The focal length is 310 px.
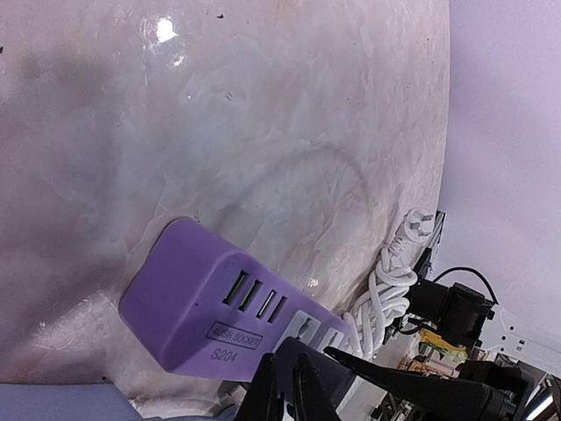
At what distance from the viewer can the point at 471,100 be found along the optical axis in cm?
43.3

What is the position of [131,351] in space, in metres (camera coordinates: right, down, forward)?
(-0.061, 0.057, 0.108)

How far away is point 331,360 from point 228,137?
4.15 inches

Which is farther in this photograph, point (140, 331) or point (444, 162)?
point (444, 162)

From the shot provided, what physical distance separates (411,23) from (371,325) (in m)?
0.285

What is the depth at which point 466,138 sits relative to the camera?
18.82 inches

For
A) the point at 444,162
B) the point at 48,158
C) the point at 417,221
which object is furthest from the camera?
the point at 444,162

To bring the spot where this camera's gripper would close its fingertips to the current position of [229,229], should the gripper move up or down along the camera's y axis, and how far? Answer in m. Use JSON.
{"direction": "up", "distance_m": 0.043}

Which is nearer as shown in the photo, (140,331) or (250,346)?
(140,331)

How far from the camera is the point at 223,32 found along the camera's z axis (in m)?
0.104

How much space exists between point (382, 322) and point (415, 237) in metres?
0.091

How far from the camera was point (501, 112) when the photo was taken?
41.3cm

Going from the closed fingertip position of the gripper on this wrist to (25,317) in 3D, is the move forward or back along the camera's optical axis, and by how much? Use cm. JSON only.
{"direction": "back", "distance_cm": 2.3}

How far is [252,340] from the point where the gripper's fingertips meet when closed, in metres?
0.026

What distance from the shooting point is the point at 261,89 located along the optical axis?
128 mm

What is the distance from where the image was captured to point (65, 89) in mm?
69

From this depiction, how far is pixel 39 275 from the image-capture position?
0.244ft

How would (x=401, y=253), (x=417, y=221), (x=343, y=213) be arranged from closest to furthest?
(x=343, y=213)
(x=417, y=221)
(x=401, y=253)

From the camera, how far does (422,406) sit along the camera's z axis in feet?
0.360

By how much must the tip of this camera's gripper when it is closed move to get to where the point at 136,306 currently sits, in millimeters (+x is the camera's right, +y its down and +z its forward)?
(-51, -18, 1)

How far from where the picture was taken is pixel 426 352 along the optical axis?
87.5 cm

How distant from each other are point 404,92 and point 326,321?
0.215m

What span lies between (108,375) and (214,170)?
0.316 ft

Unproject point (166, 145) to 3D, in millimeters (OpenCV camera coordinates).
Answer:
(-40, -23, 101)

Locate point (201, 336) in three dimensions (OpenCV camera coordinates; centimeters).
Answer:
(-2.6, 4.1, 9.4)

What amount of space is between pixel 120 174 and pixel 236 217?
5.8cm
